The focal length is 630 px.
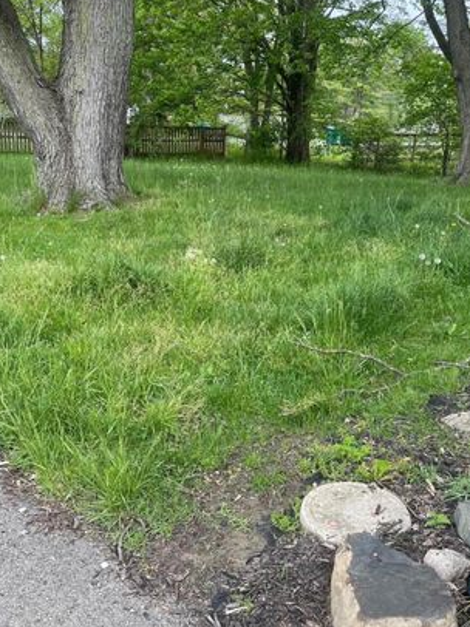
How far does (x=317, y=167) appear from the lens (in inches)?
570

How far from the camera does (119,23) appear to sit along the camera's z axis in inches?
231

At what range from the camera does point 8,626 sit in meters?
1.65

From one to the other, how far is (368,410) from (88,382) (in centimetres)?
118

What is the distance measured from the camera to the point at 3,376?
2.72 meters

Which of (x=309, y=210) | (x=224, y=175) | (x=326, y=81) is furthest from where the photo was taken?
(x=326, y=81)

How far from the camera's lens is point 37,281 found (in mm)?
3639

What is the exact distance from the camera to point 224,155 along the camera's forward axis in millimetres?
18021

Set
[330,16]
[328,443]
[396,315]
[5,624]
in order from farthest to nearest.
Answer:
[330,16], [396,315], [328,443], [5,624]

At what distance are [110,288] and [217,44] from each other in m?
11.7

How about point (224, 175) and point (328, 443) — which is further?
point (224, 175)

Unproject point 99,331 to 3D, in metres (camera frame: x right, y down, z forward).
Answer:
(-0.66, 0.08, 3.09)

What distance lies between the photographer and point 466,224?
5.34 meters

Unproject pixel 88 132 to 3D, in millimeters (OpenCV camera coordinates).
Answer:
(-1400, -1746, 5969)

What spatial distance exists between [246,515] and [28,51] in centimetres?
537

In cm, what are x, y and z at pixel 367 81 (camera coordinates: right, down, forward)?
(371, -653, 1724)

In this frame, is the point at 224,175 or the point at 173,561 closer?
the point at 173,561

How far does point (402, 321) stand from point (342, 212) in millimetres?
2737

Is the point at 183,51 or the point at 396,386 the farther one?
the point at 183,51

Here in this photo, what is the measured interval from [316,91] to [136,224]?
37.7 ft

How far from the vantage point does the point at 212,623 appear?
5.45ft

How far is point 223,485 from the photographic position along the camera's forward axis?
2.20 m

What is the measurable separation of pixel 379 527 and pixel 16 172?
8.85 metres
